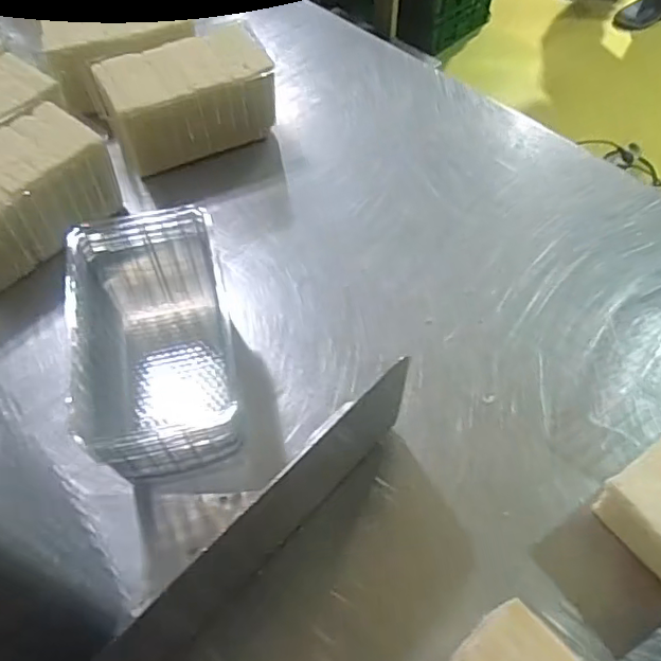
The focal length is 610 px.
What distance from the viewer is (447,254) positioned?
2.216 feet

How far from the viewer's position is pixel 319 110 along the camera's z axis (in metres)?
0.80

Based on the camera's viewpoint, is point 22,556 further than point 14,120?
No

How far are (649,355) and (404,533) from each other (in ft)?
0.98

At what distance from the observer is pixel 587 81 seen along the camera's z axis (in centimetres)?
223.3

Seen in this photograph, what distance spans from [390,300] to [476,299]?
0.290 ft

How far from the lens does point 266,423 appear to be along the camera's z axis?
55.8cm

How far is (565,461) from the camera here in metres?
0.53

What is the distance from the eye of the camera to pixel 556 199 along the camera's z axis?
0.70 metres

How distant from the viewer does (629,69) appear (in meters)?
2.21

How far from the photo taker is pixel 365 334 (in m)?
0.62

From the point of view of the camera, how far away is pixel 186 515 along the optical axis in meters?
0.51

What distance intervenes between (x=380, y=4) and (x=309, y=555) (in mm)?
1921

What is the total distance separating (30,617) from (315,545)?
241 mm

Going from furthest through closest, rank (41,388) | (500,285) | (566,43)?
1. (566,43)
2. (500,285)
3. (41,388)

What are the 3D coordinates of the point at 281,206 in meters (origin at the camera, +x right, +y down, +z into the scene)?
(-0.058, -0.146, 0.718)

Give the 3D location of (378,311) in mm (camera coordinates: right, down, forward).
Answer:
(50, -19, 634)

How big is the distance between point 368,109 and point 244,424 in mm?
469

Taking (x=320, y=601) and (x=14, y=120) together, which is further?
(x=14, y=120)

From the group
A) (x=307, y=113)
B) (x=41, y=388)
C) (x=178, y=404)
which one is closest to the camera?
(x=178, y=404)

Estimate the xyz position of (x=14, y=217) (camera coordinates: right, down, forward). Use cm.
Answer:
(-31.1, -11.1, 60.4)

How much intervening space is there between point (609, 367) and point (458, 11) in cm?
200.5
